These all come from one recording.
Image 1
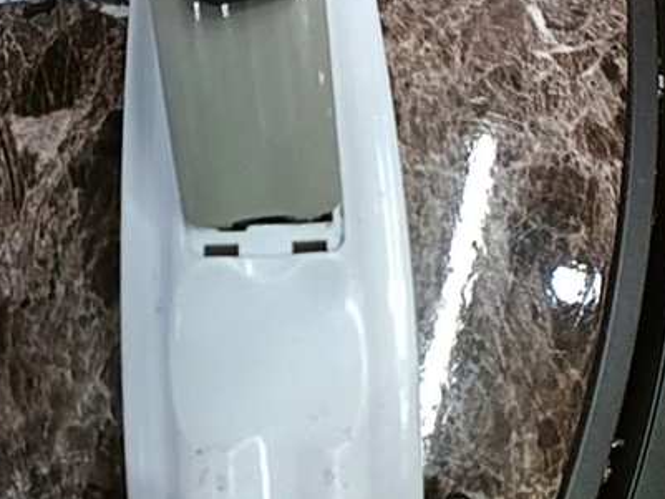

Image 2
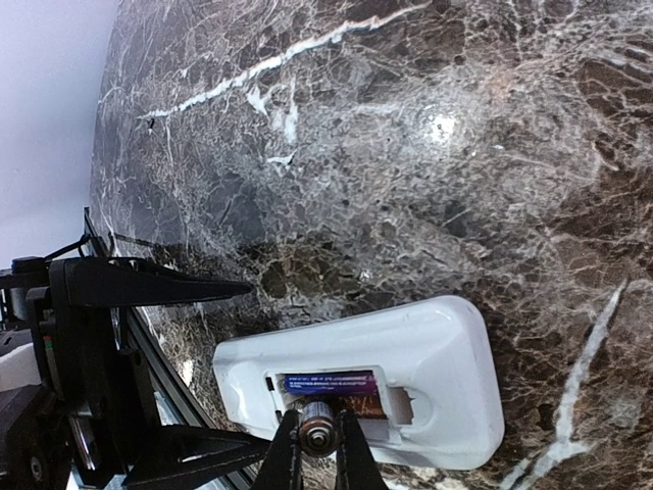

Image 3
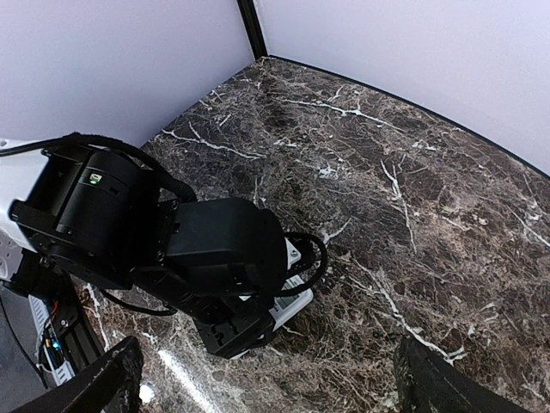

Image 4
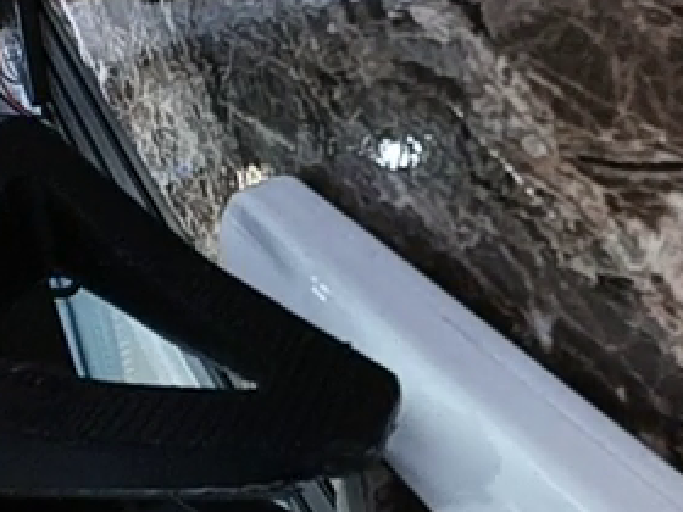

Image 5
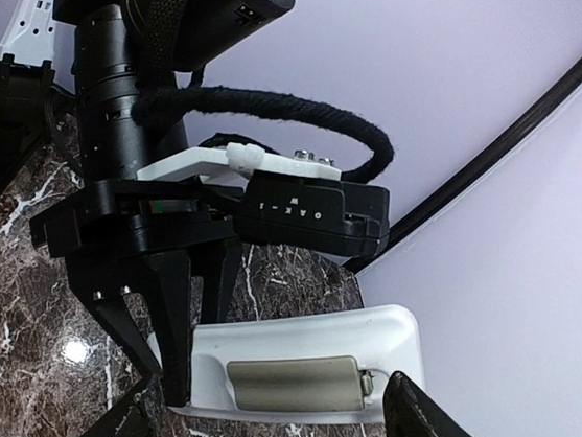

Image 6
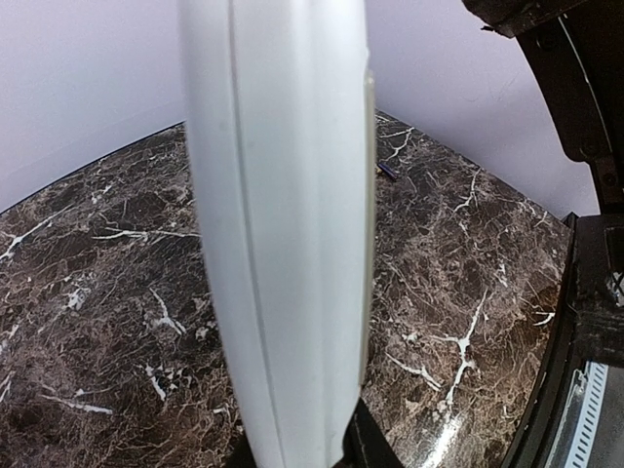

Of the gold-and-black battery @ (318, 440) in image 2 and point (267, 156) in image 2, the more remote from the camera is point (267, 156) in image 2.
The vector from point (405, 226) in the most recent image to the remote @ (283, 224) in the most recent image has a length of 456 millimeters.
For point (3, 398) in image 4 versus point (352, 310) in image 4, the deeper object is point (352, 310) in image 4.
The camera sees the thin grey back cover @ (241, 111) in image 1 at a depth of 73 millimeters.
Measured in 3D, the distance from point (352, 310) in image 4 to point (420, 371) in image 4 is 17 millimeters.
